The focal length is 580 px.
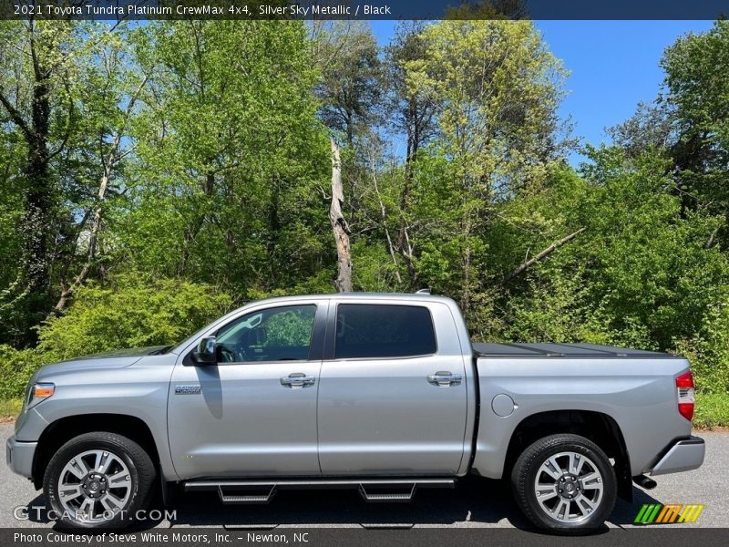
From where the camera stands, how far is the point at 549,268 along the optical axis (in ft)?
62.2

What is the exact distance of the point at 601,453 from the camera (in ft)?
14.7

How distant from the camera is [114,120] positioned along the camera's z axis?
19406 mm

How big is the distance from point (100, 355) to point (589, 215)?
18414 mm

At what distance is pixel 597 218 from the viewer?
770 inches

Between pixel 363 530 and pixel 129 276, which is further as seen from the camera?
pixel 129 276

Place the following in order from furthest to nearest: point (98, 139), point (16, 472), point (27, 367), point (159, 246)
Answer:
1. point (98, 139)
2. point (159, 246)
3. point (27, 367)
4. point (16, 472)

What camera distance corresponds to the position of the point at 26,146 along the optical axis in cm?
1898

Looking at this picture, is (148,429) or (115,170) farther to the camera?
(115,170)

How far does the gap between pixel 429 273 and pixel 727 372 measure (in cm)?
994

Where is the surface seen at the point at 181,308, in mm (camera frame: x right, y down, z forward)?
(-4387, 842, 13992)

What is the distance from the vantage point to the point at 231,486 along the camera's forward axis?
442 centimetres

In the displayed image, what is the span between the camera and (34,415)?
4.50 meters

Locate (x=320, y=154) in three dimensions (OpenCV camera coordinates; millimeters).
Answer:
(-1547, -4161, 20391)

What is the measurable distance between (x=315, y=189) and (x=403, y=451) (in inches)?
726

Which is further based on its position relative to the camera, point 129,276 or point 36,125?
point 36,125

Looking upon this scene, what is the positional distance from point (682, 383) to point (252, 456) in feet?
11.1

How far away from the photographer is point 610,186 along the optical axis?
19984 millimetres

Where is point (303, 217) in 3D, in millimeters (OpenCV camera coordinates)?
(-2405, -2224, 23125)

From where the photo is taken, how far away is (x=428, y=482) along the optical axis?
4.45 metres

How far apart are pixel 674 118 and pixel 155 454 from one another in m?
28.4

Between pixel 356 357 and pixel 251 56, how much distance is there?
1580 centimetres

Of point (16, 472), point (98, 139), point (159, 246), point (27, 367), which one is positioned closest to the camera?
point (16, 472)
